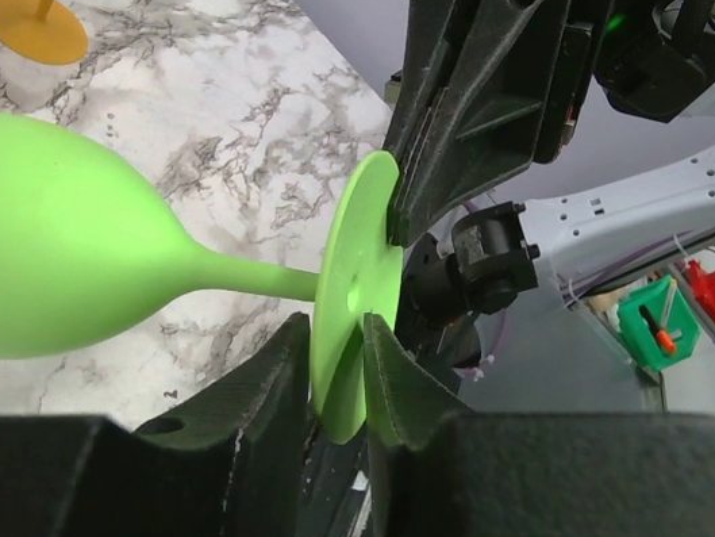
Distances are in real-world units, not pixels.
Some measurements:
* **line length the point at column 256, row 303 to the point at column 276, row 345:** 34 cm
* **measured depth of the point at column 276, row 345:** 12 cm
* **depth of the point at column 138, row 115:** 45 cm
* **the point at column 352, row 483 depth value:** 43 cm
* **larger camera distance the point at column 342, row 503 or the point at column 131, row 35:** The point at column 131, row 35
